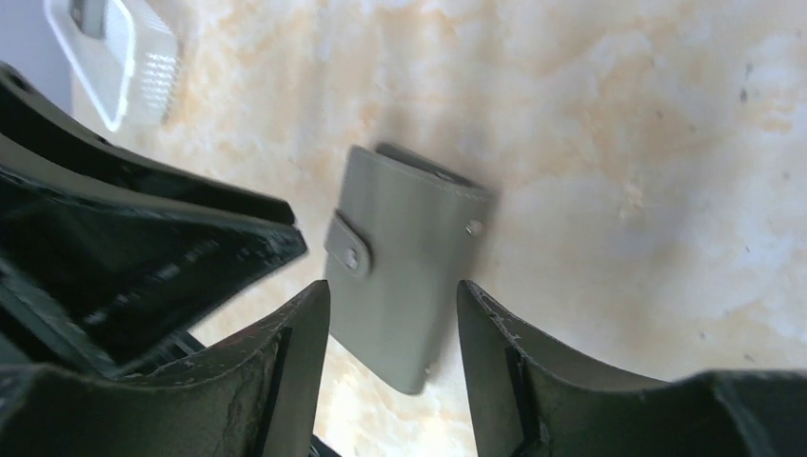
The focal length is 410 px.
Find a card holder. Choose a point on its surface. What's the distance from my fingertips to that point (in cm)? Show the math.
Where the fingertips would meet: pixel (392, 288), depth ~ 14.9 cm
Card holder: pixel (407, 223), depth ~ 18.4 cm
Ahead = object depth - fingertip depth = 18.4 - 14.9 = 3.5 cm
Right of the fingertips ~ 0.6 cm
Down from the fingertips ~ -2.4 cm
Total distance = sqrt(ahead**2 + right**2 + down**2) = sqrt(3.5**2 + 0.6**2 + (-2.4)**2) = 4.3 cm
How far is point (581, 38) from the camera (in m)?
0.15
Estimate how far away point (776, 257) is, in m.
0.12
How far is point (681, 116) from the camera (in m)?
0.13
